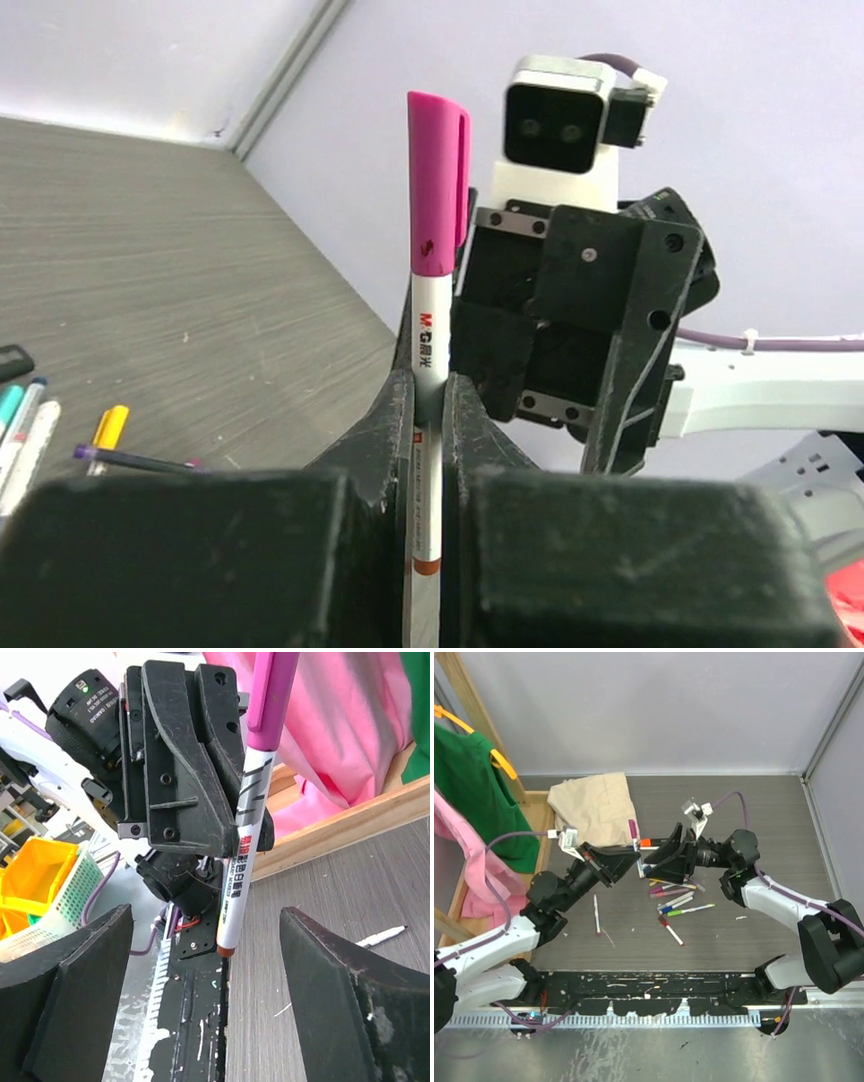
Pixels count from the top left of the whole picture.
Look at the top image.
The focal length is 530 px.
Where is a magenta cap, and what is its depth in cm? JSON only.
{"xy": [439, 182], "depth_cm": 11.8}
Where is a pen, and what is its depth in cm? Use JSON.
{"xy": [428, 345], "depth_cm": 13.3}
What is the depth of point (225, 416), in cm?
46.8
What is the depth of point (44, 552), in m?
0.031
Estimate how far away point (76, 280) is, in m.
0.458
